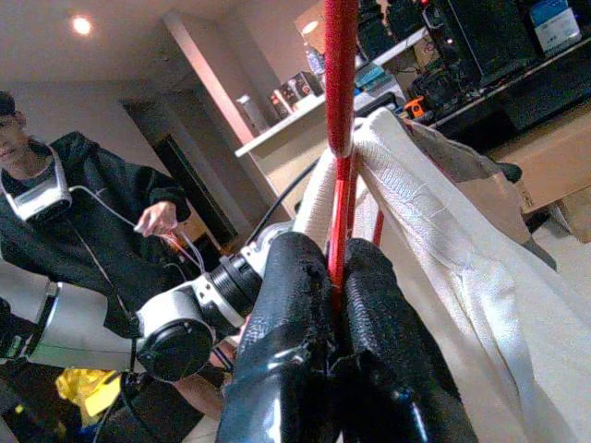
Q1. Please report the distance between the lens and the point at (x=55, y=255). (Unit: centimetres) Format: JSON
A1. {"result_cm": 101.4}

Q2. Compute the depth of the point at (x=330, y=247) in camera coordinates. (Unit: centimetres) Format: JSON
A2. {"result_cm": 8.2}

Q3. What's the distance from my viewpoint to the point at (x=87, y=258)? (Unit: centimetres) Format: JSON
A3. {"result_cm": 103.1}

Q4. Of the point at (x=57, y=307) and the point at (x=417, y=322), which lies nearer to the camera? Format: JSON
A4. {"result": "point at (x=417, y=322)"}

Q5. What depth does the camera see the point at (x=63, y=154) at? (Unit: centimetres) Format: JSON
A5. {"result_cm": 105.5}

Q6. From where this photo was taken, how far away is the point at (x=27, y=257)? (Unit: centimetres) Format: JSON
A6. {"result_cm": 100.9}

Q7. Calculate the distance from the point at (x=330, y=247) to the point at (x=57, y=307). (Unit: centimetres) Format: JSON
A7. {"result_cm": 33.7}

